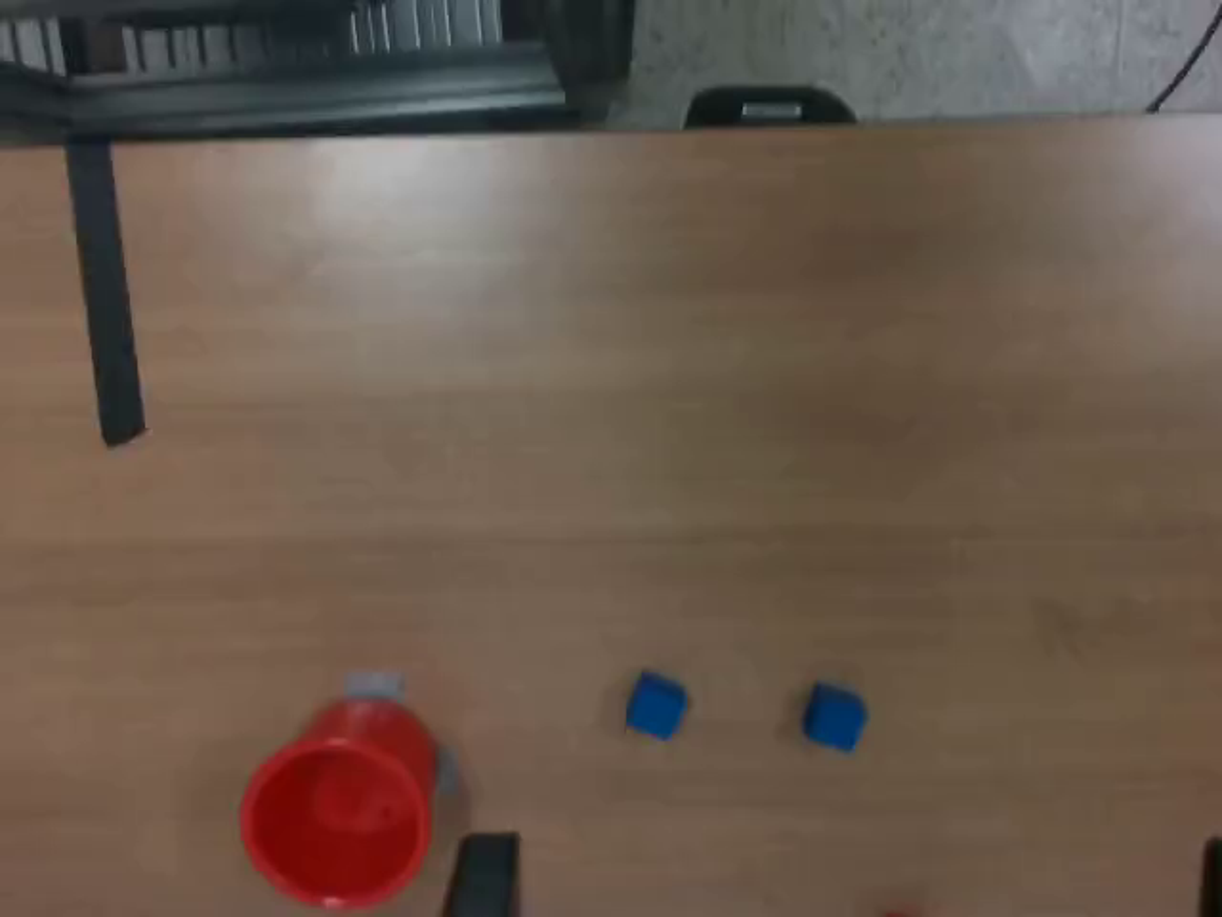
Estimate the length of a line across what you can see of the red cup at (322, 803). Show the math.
True size ≈ 9.3 cm
Endpoints: (243, 803), (430, 803)
Size in the image = 430 - 243 = 187 px
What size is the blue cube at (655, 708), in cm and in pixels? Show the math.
True size ≈ 3.1 cm
Endpoints: (647, 732), (667, 679)
Size in the image = √((667 - 647)² + (732 - 679)²) = 57 px
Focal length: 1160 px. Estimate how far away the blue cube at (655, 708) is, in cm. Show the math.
Distance from the camera = focal length × true size / size in the image = 1160 × 3.1 / 57 = 63.1 cm
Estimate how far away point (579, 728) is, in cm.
66.0
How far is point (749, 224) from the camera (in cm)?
60.4
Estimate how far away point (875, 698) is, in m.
0.654
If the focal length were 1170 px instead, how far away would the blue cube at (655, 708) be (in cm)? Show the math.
Distance from the camera = focal length × true size / size in the image = 1170 × 3.1 / 57 = 63.6 cm
